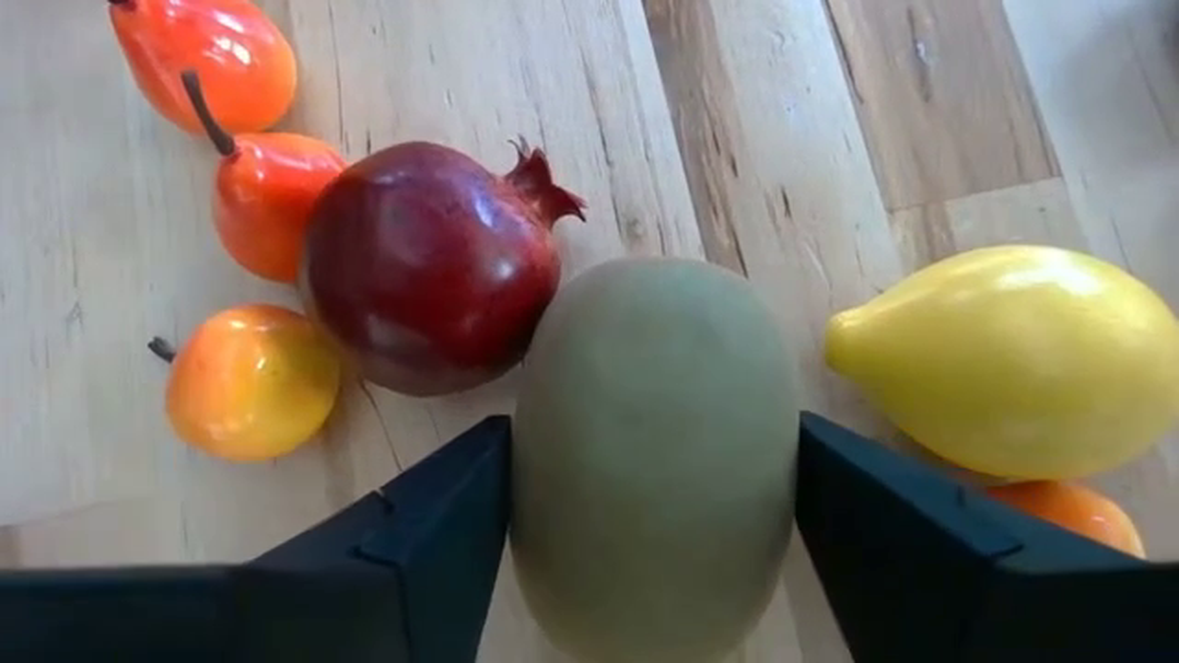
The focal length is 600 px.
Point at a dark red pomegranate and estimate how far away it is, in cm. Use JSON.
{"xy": [428, 267], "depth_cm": 10.1}
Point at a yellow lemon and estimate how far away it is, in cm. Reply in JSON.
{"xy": [1023, 360], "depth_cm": 10.3}
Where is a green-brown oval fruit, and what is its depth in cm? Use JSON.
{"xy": [656, 442], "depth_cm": 8.6}
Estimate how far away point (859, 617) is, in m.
0.081
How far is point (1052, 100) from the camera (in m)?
0.146
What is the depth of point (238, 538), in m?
0.134
